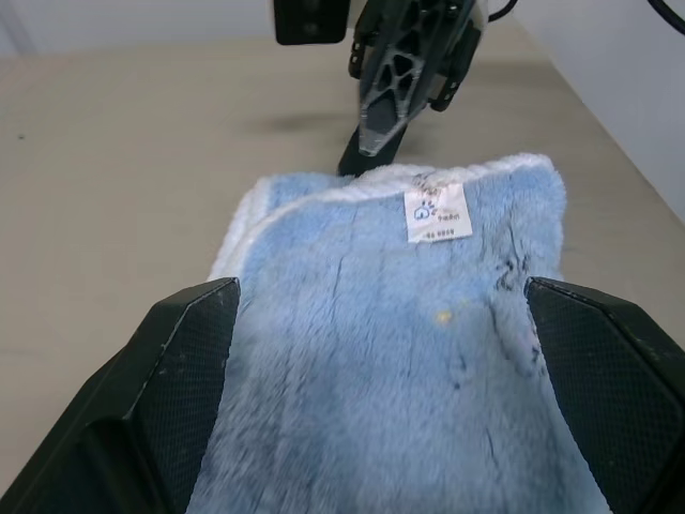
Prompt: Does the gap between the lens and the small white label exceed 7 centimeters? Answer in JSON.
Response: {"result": true}

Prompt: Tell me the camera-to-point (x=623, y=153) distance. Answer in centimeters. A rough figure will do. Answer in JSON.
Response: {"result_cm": 27}

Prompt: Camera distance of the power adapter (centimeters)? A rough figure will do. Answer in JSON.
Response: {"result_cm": null}

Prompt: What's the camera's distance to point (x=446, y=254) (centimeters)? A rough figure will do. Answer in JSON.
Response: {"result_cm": 14}

